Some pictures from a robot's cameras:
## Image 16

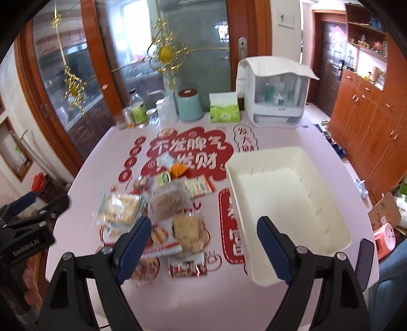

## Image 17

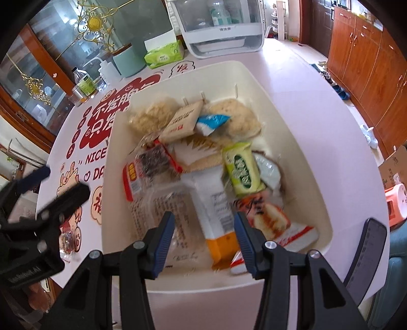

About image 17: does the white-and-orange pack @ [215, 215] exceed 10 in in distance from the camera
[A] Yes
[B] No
[B]

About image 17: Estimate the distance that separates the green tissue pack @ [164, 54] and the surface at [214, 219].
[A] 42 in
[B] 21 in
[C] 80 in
[B]

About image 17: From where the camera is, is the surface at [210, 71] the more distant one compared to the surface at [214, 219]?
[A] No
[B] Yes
[B]

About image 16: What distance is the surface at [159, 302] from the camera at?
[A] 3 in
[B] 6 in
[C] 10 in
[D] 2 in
[C]

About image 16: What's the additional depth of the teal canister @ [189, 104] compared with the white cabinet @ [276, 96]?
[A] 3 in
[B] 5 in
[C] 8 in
[B]

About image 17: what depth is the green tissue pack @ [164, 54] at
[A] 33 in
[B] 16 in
[B]

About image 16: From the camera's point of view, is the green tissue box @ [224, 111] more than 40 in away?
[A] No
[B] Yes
[A]

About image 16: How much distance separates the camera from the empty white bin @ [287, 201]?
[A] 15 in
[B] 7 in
[A]

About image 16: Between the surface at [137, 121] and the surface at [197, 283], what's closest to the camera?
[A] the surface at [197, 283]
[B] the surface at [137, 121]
[A]

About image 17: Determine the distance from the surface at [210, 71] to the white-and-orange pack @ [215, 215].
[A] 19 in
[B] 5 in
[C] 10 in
[C]

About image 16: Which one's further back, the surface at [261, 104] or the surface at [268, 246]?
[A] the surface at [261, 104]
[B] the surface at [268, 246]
[A]

